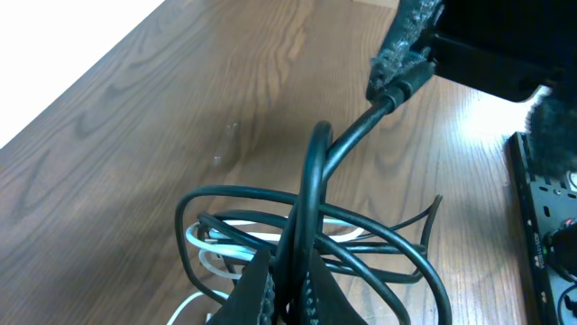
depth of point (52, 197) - 383 mm
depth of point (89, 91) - 498 mm
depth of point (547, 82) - 133 mm
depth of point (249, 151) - 441 mm
